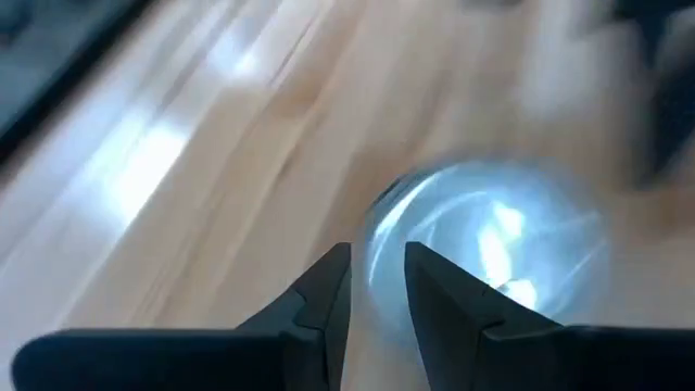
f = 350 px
the tin at pixel x=484, y=244 along-axis offset from fingertips: 45 mm
left or right from the jaws to the tin at pixel x=484, y=244: Right
